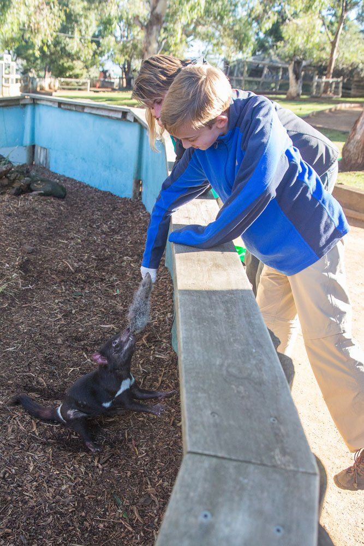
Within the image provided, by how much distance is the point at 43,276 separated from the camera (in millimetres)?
4672

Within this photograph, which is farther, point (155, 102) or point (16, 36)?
point (16, 36)

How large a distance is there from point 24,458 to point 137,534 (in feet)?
2.60

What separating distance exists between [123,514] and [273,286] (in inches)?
61.9

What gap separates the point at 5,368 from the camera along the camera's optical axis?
10.8 feet

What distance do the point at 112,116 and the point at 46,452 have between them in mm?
6198

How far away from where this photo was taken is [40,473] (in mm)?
2543

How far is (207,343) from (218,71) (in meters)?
1.18

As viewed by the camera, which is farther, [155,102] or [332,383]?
[155,102]

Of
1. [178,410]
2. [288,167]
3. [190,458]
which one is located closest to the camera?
[190,458]

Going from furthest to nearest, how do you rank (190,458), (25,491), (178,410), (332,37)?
(332,37) > (178,410) > (25,491) > (190,458)

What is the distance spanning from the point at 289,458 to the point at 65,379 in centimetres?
244

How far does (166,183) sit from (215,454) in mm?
1846

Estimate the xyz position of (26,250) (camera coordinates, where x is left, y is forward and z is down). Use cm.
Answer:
(174, 519, -25)

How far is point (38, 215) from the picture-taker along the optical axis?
6434mm

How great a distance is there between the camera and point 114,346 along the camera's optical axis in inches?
115

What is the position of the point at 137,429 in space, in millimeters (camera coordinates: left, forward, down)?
(279, 2889, 978)

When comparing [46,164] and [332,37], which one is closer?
[46,164]

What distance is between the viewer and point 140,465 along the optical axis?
8.56 ft

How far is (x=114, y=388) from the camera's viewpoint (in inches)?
113

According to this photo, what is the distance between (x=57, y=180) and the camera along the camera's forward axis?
8.85 m

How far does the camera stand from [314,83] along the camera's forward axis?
29719 millimetres

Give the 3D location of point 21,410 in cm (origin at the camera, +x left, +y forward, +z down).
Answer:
(101, 293, 87)
